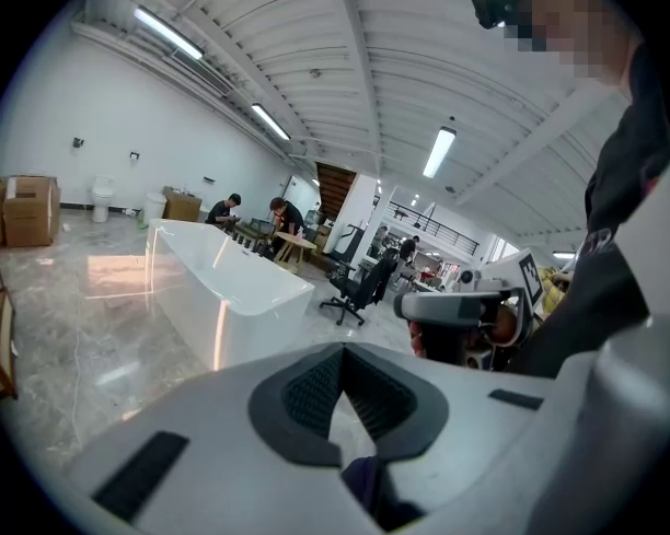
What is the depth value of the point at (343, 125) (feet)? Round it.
Roughly 8 ft
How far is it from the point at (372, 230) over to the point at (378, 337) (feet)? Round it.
Roughly 8 ft
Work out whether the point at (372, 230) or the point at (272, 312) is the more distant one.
The point at (372, 230)
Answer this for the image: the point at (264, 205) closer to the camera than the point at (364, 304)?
No
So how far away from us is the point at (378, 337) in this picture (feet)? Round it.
Roughly 7 ft
